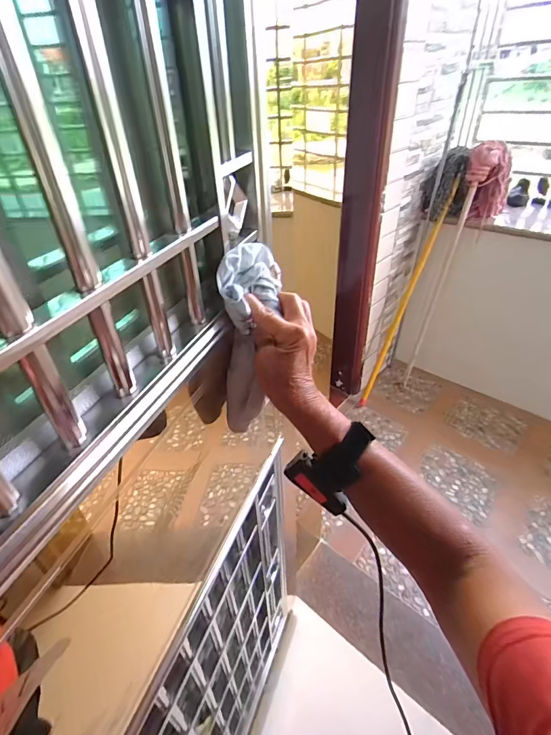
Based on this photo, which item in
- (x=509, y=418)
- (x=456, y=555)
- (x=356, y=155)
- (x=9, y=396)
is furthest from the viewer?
(x=509, y=418)

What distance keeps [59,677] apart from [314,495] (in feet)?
2.267

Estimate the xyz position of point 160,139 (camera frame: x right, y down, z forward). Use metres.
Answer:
(-0.082, -0.165, 0.267)

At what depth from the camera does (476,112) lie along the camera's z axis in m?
1.712

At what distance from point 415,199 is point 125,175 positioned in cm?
167.0

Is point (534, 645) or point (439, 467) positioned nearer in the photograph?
point (534, 645)

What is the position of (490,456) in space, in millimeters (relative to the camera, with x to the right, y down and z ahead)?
(890, 363, 1626)

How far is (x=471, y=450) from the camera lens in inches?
66.86

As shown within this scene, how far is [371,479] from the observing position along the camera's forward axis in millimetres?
355

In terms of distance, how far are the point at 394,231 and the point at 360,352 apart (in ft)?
1.834

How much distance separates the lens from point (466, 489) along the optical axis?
4.880 ft

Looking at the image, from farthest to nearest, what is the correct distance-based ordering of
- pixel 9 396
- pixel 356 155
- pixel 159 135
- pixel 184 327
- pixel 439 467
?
pixel 439 467 → pixel 356 155 → pixel 184 327 → pixel 159 135 → pixel 9 396

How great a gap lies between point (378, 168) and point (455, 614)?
136.7cm

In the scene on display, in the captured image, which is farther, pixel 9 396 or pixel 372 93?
pixel 372 93

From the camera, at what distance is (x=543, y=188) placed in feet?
5.428

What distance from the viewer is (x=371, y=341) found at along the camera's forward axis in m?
1.862

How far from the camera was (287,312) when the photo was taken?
401 millimetres

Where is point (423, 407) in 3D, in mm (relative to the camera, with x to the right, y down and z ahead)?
(715, 188, 1881)

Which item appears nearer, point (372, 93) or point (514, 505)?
point (372, 93)

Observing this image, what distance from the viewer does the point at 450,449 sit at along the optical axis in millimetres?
1697

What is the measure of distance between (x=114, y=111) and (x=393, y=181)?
1.496 metres

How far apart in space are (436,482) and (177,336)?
57.24 inches

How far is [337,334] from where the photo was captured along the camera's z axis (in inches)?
70.94
